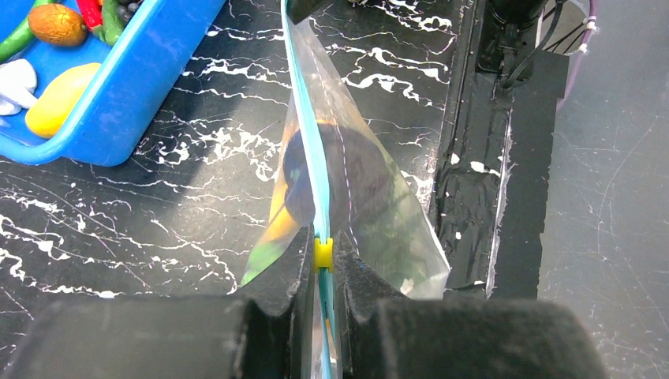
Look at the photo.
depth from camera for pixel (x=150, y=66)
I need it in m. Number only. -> 0.392
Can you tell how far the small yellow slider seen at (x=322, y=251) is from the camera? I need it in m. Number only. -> 0.131
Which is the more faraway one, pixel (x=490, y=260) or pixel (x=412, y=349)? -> pixel (x=490, y=260)
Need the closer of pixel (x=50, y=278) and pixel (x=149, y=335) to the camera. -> pixel (x=149, y=335)
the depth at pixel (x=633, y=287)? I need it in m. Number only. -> 0.377
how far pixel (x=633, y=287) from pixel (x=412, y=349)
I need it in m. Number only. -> 0.489
